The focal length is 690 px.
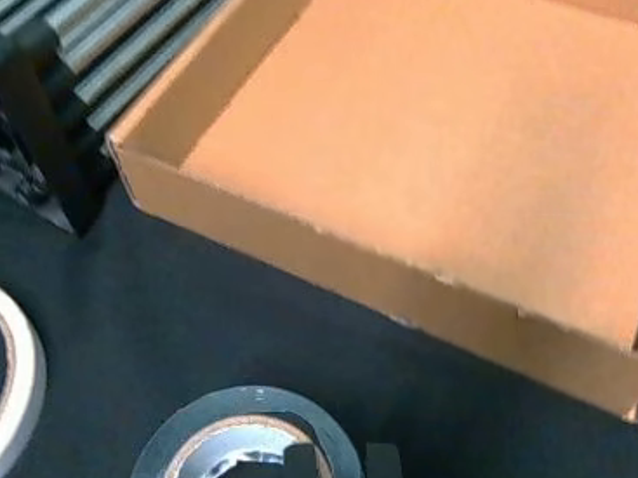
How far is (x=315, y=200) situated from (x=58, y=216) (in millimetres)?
101

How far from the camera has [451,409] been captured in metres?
0.221

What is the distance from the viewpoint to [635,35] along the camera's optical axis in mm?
321

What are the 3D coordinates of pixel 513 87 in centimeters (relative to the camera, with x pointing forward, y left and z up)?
(30.3, -8.6, 6.7)

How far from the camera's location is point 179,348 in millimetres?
238

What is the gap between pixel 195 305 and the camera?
0.248m

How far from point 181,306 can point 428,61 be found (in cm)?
16.1

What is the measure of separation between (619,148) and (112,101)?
0.666 feet

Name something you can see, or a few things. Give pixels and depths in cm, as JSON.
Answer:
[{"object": "silver tape", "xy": [212, 477], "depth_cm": 19.2}]

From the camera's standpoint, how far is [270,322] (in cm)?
24.2

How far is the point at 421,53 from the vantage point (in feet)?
1.047

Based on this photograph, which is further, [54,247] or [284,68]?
[284,68]

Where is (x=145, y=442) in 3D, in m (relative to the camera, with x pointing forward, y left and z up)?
(0.219, 0.056, -0.066)

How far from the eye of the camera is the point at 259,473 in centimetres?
21.0

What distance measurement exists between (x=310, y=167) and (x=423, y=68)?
7.7 cm

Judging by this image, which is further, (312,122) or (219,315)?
(312,122)

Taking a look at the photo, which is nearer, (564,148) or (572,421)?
(572,421)

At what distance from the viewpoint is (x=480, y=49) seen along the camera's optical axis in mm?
319
